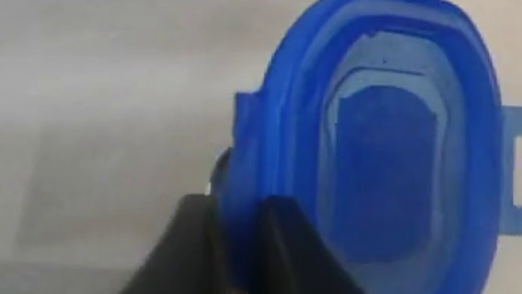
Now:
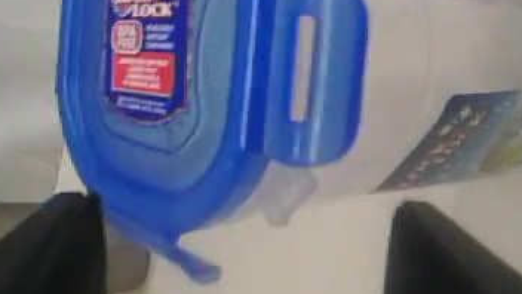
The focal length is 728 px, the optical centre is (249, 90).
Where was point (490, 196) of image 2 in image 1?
out of view
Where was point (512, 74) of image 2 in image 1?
out of view
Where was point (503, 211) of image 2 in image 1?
out of view
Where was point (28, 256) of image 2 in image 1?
on the gripper
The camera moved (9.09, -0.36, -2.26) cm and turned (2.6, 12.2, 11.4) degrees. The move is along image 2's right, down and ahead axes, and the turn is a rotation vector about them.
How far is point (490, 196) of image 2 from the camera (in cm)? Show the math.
Same point in image 1: out of view, so can't triangulate
Depth: about 29.5 cm
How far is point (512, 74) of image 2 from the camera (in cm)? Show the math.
Same point in image 1: out of view, so can't triangulate
Depth: about 18.5 cm
